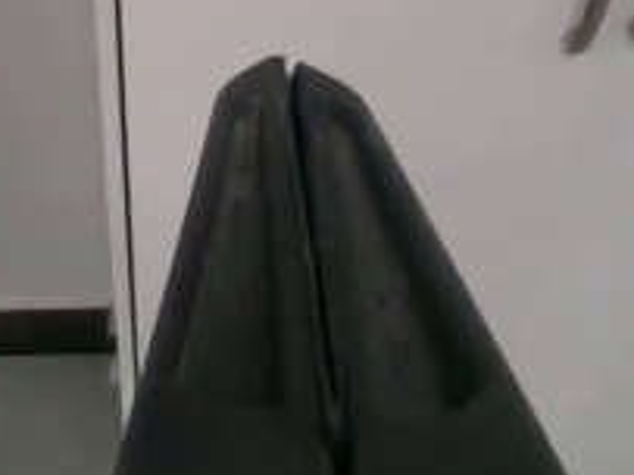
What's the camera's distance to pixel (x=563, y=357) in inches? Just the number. 28.5
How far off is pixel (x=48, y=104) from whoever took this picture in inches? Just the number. 33.2
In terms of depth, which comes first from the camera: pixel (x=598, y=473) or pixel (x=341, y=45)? pixel (x=341, y=45)
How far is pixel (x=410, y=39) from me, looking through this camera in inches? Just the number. 20.0
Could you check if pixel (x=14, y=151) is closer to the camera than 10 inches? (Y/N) N
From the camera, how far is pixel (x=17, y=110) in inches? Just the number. 33.1
